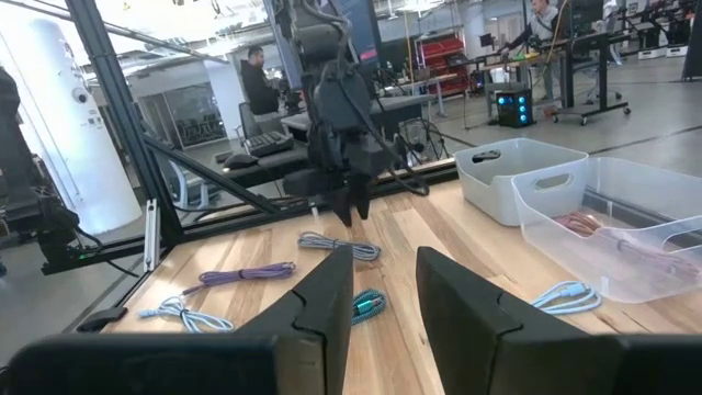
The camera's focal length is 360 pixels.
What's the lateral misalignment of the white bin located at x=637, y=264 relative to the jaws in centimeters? 24.4 cm right
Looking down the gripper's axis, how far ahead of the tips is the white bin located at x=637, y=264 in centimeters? approx. 18.8 cm
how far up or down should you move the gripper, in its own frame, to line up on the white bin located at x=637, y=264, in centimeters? 10.9 cm down
